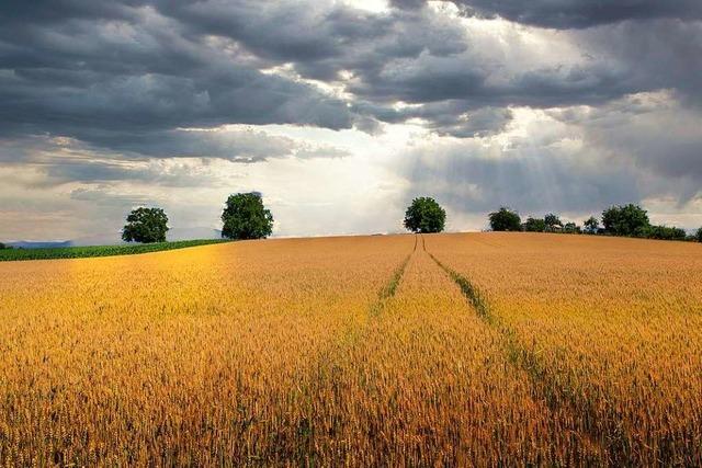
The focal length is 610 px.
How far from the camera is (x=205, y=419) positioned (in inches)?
262

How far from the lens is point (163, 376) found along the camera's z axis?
8.38 m

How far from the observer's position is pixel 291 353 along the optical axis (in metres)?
9.49

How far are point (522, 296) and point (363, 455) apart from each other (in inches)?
548

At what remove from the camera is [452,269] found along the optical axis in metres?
31.6

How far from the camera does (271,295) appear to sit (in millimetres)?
19547

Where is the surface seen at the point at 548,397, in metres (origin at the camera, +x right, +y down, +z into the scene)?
(2.43, 2.01, 7.44)

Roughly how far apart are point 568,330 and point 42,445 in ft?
30.6

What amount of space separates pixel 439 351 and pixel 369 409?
10.7 ft

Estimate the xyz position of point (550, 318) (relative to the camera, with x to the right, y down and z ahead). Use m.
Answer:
(4.52, 1.92, 13.76)

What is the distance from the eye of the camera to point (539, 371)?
8.66 m

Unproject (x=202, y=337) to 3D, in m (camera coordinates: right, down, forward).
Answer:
(-2.82, 1.96, 11.50)

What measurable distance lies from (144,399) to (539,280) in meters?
20.3

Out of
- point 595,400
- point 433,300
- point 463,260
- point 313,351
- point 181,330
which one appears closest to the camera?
point 595,400

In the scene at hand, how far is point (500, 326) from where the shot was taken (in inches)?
510

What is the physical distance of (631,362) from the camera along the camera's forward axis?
876 centimetres

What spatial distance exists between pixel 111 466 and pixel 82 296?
58.3ft

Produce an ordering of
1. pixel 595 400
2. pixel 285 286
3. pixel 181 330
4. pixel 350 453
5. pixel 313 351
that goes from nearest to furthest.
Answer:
pixel 350 453 < pixel 595 400 < pixel 313 351 < pixel 181 330 < pixel 285 286

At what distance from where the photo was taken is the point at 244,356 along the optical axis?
937cm

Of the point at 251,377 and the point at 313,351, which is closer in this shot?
the point at 251,377

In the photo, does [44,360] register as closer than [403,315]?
Yes

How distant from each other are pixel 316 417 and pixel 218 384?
1882 millimetres

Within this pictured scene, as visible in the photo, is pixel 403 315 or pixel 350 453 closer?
pixel 350 453
